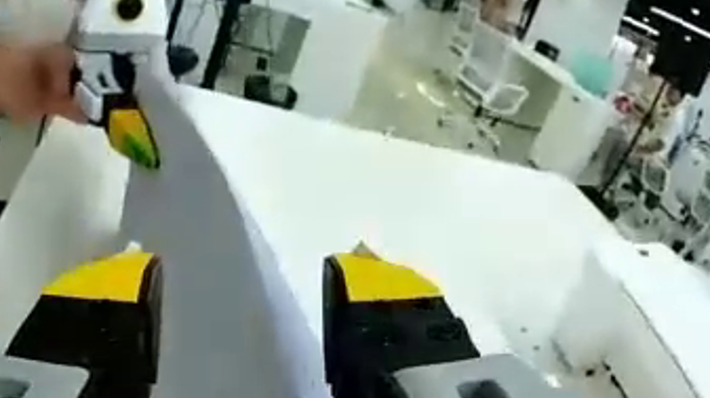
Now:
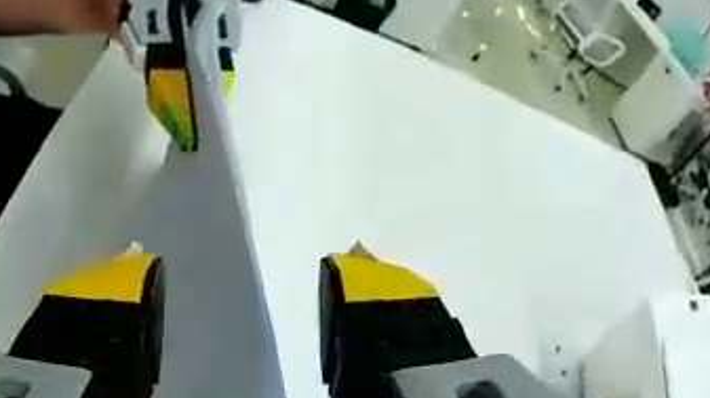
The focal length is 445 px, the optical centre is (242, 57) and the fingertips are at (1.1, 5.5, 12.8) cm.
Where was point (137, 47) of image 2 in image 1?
[95, 98]
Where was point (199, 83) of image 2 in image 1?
[153, 120]
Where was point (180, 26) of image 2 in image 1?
[126, 81]
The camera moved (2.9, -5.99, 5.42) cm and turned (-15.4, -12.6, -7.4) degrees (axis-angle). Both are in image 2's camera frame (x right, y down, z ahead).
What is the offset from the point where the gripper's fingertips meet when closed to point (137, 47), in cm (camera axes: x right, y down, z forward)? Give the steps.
In image 1: (95, 98)
Lens distortion: small
Corrected for the turn = (95, 98) rotated by (15.4, 12.6, 7.4) degrees = (200, -34)
Parallax in y = -34 - 47 = -81 px
Pixels from centre = -34 - 57 = -91 px
Depth = (focal length * move down - pixels from centre * move ahead) / parallax = (445 * (-5.99) - (-91) * 5.42) / (-81) = (-2665.55 - (-493.22)) / (-81) = -2172.33 / (-81) = 26.8 cm
Right of the camera = (x - centre x) * depth / focal length = (137 - 242) * 26.8 / 445 = -6.3 cm
Down from the camera = (y - centre y) * depth / focal length = (47 - 57) * 26.8 / 445 = -0.6 cm
From the fingertips = (right, down, depth) - fingertips = (-6.3, -0.6, 26.8) - (1.1, 5.5, 12.8) = (-7.4, -6.1, 14.0) cm
Is that point where the fingertips would close? no
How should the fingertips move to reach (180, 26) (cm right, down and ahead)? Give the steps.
In image 1: (126, 81)
Lens distortion: small
Corrected for the turn = (126, 81) rotated by (15.4, 12.6, 7.4) degrees = (231, -48)
Parallax in y = -48 - 26 = -74 px
Pixels from centre = -48 - 57 = -105 px
Depth = (focal length * move down - pixels from centre * move ahead) / parallax = (445 * (-5.99) - (-105) * 5.42) / (-74) = (-2665.55 - (-569.1)) / (-74) = -2096.45 / (-74) = 28.3 cm
Right of the camera = (x - centre x) * depth / focal length = (180 - 242) * 28.3 / 445 = -3.9 cm
Down from the camera = (y - centre y) * depth / focal length = (26 - 57) * 28.3 / 445 = -2.0 cm
From the fingertips = (right, down, depth) - fingertips = (-3.9, -2.0, 28.3) - (1.1, 5.5, 12.8) = (-5.0, -7.5, 15.5) cm
Is that point where the fingertips would close? no
